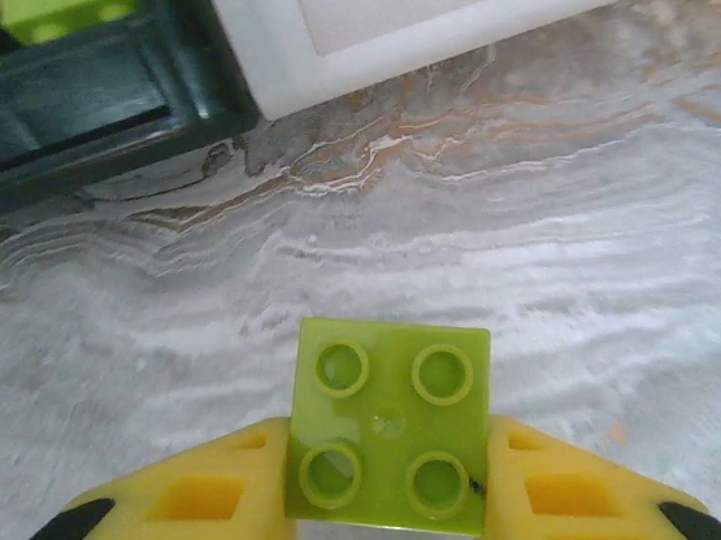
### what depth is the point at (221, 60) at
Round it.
10 cm

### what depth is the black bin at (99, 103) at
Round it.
10 cm

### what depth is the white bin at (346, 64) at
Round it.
10 cm

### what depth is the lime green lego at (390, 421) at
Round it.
8 cm

